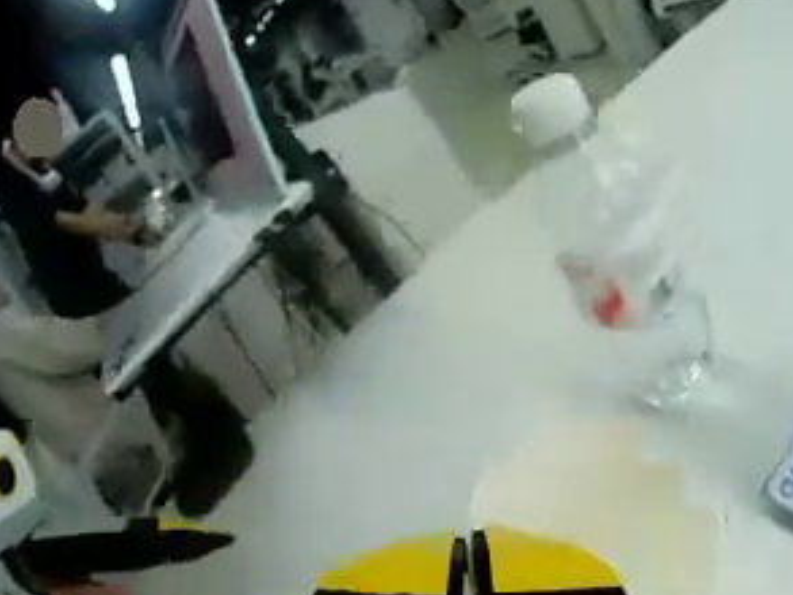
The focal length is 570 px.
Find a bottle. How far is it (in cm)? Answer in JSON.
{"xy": [602, 193], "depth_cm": 22.9}
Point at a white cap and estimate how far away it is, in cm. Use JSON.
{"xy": [548, 112], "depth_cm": 22.3}
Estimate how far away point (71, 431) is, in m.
1.27
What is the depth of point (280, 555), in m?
0.35
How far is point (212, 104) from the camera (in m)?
0.55
